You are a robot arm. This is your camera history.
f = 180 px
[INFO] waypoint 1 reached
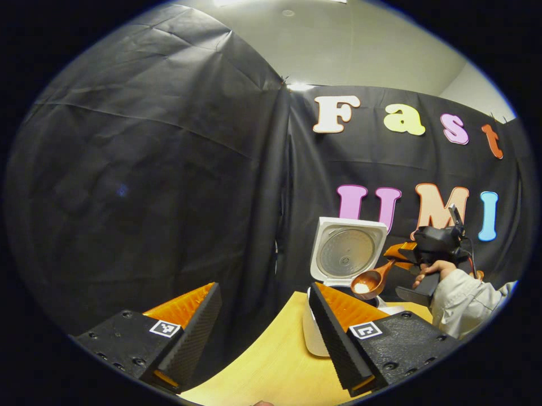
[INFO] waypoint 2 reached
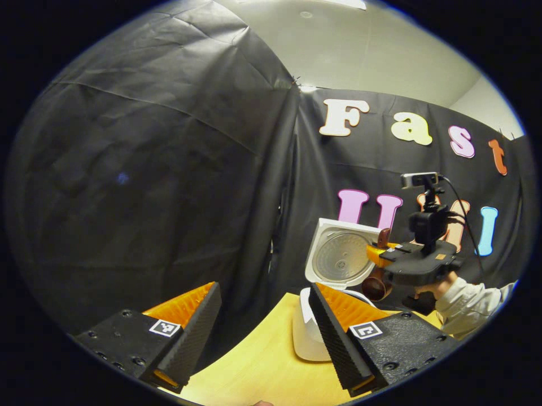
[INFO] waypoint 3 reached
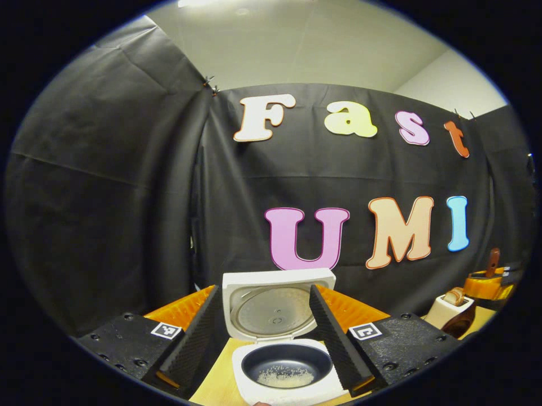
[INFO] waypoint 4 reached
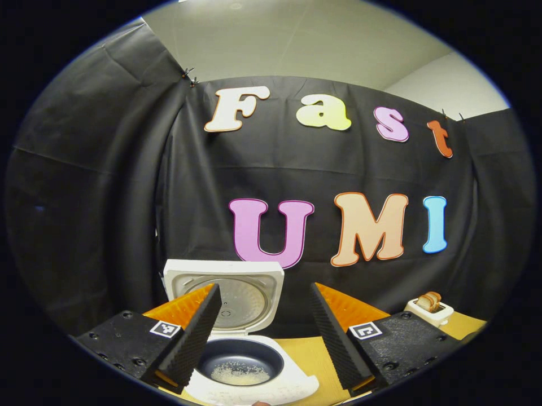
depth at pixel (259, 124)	65.9 centimetres
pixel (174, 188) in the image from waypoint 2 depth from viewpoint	32.8 centimetres
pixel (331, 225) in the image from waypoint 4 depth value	58.3 centimetres
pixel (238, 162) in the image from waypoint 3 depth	70.8 centimetres
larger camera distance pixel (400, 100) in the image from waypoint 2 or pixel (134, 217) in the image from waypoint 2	pixel (400, 100) in the image from waypoint 2
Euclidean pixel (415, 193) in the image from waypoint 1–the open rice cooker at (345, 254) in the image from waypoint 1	48.6 centimetres
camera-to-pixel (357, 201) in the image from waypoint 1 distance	78.0 centimetres
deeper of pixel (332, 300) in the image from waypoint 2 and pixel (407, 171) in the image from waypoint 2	pixel (407, 171) in the image from waypoint 2
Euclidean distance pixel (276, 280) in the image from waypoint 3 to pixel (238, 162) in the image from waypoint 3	55.4 centimetres
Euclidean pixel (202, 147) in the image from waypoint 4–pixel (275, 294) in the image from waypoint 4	64.9 centimetres
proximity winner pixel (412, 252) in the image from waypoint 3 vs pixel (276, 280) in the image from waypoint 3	pixel (276, 280) in the image from waypoint 3
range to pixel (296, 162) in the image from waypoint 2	86.6 centimetres
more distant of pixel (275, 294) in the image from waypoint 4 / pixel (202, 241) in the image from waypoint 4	pixel (202, 241) in the image from waypoint 4
